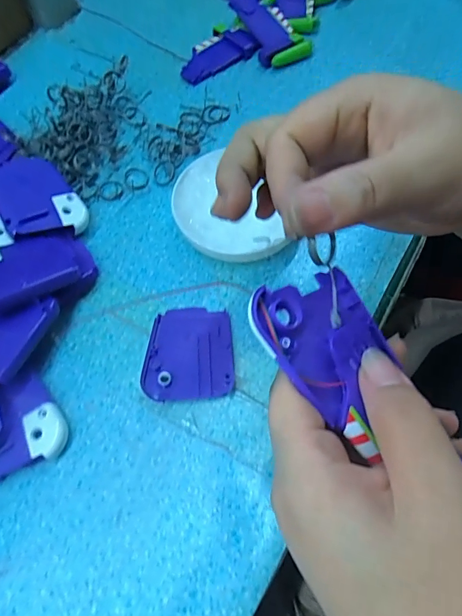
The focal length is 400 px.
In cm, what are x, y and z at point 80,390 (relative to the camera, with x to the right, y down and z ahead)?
(-9.0, 5.0, 24.1)

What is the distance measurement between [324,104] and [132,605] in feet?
0.789

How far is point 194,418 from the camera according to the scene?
0.231 metres

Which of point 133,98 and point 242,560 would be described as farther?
point 133,98

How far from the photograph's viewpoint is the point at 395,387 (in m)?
0.144

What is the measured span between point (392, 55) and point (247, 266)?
263 millimetres

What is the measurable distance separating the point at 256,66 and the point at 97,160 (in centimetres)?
17.2

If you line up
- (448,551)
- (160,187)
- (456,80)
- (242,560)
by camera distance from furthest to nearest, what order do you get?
1. (456,80)
2. (160,187)
3. (242,560)
4. (448,551)

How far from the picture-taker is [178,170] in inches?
12.17

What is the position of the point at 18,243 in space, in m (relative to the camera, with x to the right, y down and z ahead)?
(-0.137, -0.041, 0.258)

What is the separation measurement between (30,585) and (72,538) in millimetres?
26

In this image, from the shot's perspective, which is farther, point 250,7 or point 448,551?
point 250,7

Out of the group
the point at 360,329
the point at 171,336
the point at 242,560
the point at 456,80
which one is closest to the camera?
the point at 360,329

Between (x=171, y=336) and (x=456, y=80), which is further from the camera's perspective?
(x=456, y=80)

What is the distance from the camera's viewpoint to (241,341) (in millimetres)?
250

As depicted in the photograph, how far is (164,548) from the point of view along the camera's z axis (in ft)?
0.667

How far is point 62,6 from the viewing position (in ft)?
1.312

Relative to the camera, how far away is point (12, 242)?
0.258 meters

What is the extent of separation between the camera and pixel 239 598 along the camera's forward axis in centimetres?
19.2

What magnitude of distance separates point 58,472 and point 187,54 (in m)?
0.365

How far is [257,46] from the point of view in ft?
1.213

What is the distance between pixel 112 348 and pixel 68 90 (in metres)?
0.217

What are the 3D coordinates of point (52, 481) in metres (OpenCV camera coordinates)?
(-0.098, 0.096, 0.220)
